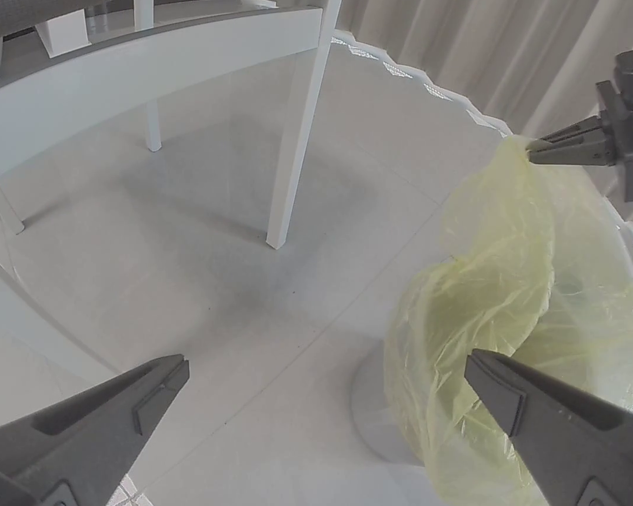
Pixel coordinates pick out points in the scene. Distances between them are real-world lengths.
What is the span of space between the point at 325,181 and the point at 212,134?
0.306 meters

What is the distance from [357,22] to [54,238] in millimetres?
1546

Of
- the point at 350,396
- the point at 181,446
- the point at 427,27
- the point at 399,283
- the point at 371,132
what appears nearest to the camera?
the point at 181,446

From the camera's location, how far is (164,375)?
8.7cm

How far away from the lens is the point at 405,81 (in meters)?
1.181

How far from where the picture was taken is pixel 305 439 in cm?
39.0

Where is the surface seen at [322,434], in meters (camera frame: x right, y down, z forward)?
(0.008, 0.253, 0.399)

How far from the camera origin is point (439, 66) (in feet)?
3.707

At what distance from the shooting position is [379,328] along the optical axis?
1.676 ft

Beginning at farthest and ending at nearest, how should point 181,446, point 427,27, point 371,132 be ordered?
point 427,27 > point 371,132 > point 181,446

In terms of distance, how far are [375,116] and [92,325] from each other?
3.047ft

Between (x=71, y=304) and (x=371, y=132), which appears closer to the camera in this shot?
(x=71, y=304)

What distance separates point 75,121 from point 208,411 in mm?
384

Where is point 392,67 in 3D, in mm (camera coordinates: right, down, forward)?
(365, -867, 1259)

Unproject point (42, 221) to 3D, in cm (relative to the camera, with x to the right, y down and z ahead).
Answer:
(-52.8, -4.2, 46.5)

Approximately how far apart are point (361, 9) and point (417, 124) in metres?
0.802

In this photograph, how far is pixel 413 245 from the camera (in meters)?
0.631

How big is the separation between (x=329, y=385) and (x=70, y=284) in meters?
0.441

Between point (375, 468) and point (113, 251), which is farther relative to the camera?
point (113, 251)

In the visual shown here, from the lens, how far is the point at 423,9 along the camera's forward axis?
1.005 meters

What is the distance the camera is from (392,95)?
3.450ft

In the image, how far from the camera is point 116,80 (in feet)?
0.413

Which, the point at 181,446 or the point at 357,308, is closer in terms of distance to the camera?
the point at 181,446
